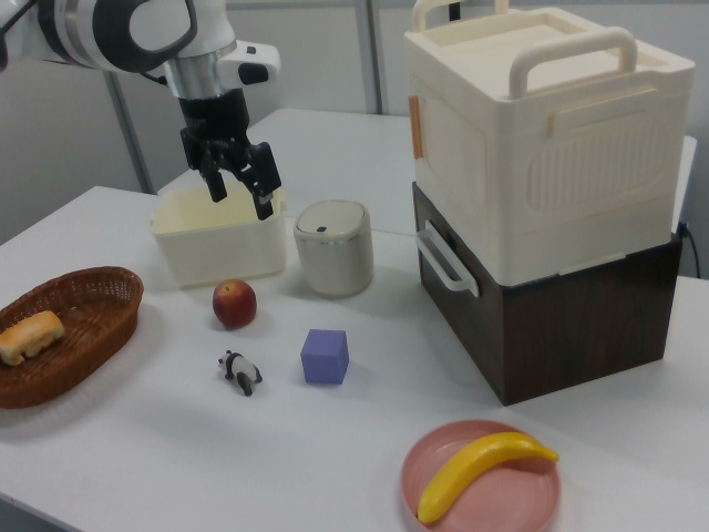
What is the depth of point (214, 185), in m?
0.890
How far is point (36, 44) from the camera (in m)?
0.685
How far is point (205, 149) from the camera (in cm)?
82.5
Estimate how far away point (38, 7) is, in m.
0.663
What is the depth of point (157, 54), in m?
0.658
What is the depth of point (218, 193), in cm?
89.9
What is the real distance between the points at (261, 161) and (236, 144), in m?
0.038
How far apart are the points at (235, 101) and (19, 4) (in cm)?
23.3
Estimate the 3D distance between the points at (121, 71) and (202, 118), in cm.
12.2
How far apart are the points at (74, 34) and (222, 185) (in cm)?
29.6
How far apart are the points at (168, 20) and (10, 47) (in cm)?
16.1
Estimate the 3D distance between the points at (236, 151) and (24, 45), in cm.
24.2
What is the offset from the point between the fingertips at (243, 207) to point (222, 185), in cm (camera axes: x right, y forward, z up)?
-3.1, 1.9, 3.1
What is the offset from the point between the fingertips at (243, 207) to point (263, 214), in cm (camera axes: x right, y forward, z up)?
3.1, -3.8, -1.2
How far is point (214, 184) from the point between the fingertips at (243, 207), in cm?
5.1
